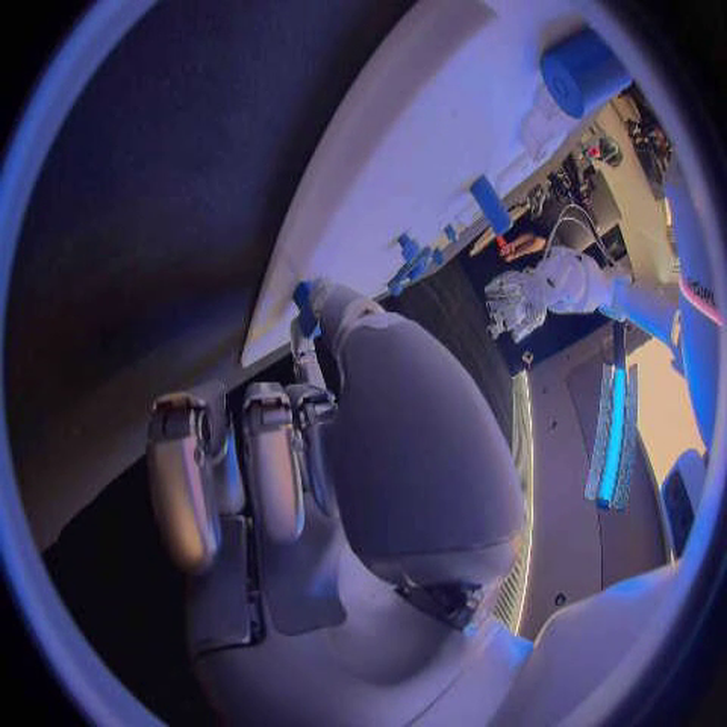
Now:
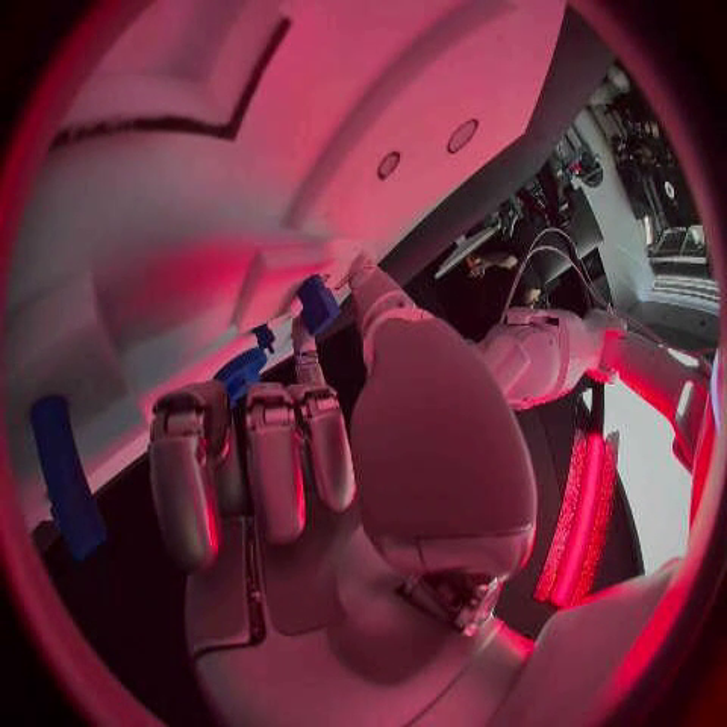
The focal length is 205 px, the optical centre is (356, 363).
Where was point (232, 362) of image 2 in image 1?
[424, 249]
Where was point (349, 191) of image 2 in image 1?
[513, 173]
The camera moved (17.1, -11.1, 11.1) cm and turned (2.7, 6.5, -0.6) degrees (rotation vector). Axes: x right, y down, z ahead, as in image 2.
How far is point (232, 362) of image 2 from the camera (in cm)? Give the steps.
Match in image 1: (424, 249)
Lens distortion: too large to triangulate
Depth by eye ≈ 15.7 cm
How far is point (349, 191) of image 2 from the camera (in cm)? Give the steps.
Match in image 1: (513, 173)
Lens distortion: too large to triangulate
Depth by eye ≈ 7.5 cm
